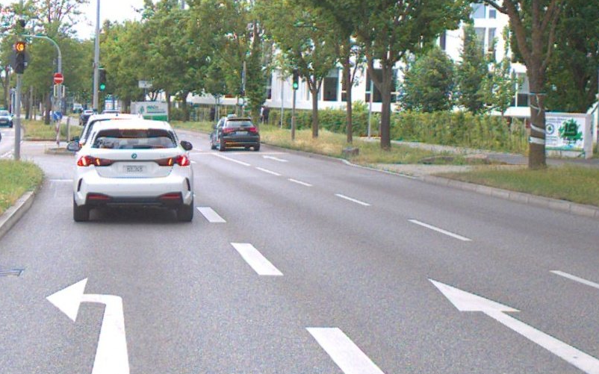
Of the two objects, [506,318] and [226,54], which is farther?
[226,54]

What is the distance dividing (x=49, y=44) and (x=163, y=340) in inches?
2675

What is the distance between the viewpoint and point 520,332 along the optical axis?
351 inches

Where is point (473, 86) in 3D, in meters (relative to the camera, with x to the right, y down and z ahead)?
(10.26, -5.74, 72.86)

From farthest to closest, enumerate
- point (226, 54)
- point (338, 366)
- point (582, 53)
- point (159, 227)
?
point (226, 54)
point (582, 53)
point (159, 227)
point (338, 366)

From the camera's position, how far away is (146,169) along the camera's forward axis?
17.4m

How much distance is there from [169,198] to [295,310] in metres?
8.00

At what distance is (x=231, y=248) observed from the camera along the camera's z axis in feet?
47.8

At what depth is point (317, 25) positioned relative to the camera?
1948 inches

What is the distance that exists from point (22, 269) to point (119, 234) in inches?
142

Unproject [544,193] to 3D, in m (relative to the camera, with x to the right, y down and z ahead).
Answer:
(4.39, 0.10, 22.48)

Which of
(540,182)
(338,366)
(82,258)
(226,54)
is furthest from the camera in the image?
(226,54)

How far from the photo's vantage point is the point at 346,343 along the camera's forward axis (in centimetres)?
839

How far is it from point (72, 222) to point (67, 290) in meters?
7.09

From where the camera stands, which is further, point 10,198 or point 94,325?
point 10,198

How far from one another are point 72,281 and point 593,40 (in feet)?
112

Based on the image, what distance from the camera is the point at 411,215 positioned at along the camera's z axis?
63.4 feet

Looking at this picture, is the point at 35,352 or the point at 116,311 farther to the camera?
the point at 116,311

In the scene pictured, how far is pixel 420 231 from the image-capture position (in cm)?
1677

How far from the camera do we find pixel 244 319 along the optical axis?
9285 mm

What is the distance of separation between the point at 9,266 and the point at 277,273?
275 cm

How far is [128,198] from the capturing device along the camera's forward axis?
17.1 m

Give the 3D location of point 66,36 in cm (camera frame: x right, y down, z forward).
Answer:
(-1481, -908, 7533)
